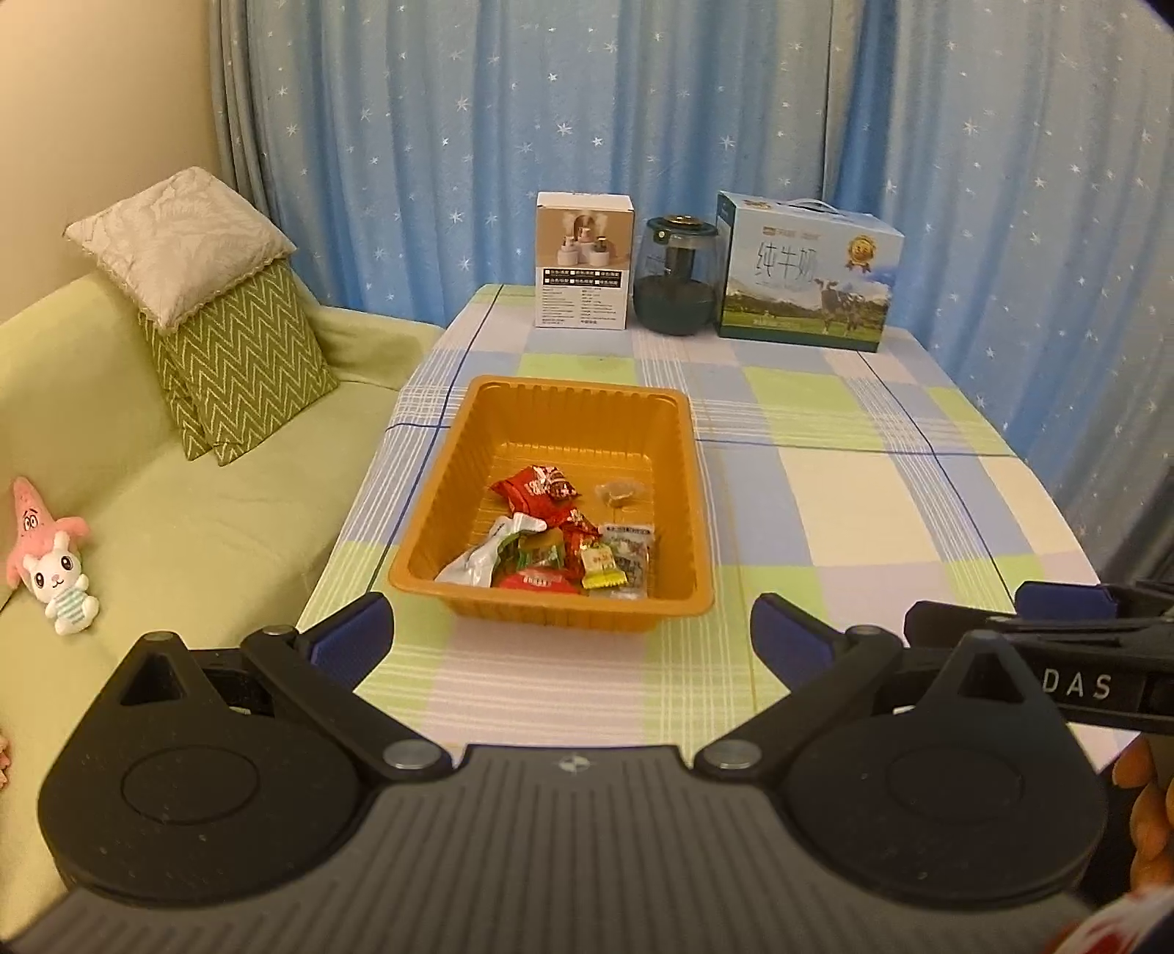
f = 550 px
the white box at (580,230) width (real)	133 millimeters
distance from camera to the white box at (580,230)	702 millimeters
